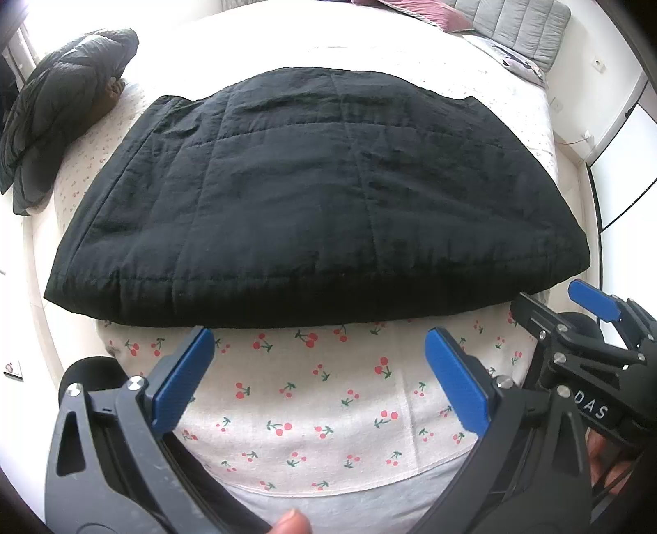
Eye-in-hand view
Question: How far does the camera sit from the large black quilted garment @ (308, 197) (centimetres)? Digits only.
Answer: 17.4

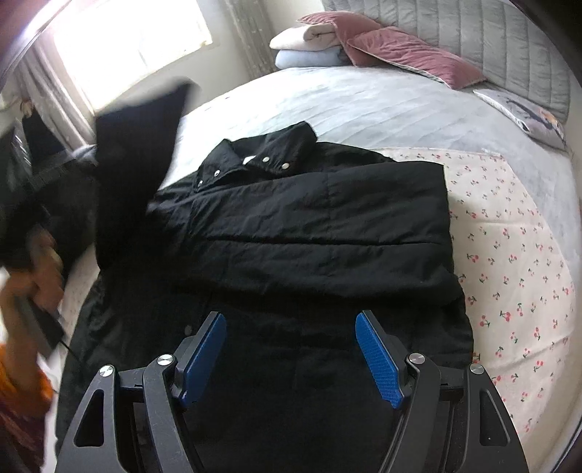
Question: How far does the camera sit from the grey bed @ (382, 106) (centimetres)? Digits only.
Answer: 46.3

